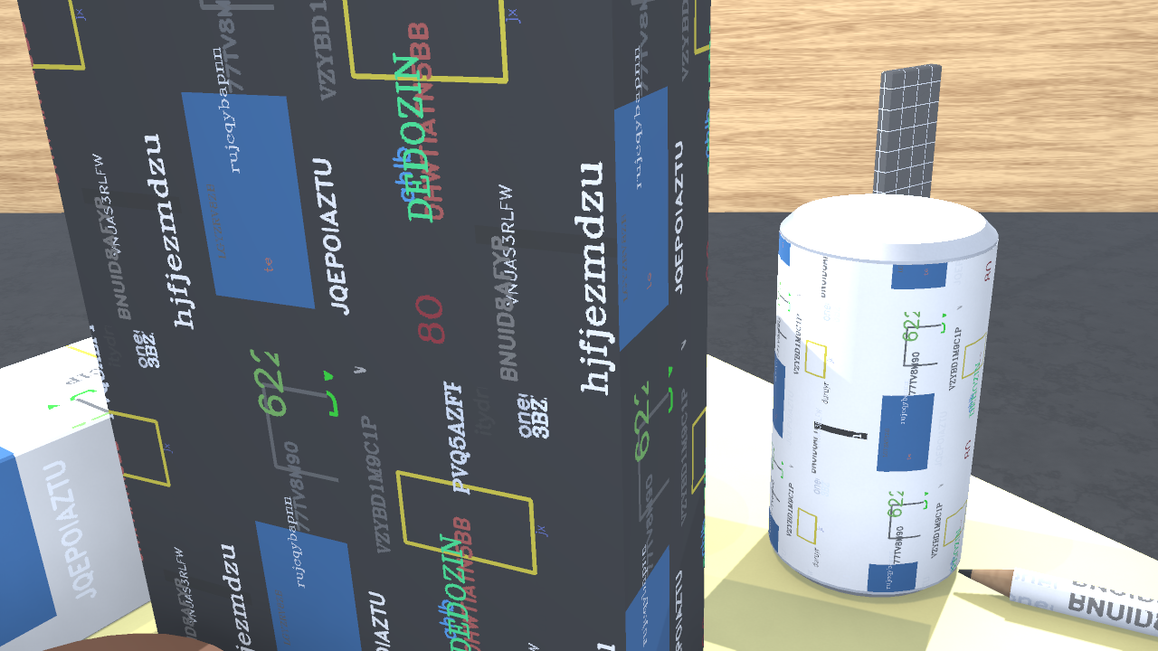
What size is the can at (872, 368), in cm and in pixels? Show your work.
Physical size ~ 13.2 cm
Opposite edges: (846, 593), (893, 194)
Size in the image = sqrt((893 - 846)**2 + (593 - 194)**2) = 402 px
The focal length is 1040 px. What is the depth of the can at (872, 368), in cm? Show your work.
Depth = focal length * physical size / size in the image = 1040 * 13.2 / 402 = 34.1 cm
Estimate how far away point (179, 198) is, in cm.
25.1
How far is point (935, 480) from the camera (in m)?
0.324
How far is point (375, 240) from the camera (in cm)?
23.1
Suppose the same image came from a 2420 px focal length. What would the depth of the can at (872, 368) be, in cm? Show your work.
Depth = focal length * physical size / size in the image = 2420 * 13.2 / 402 = 79.5 cm
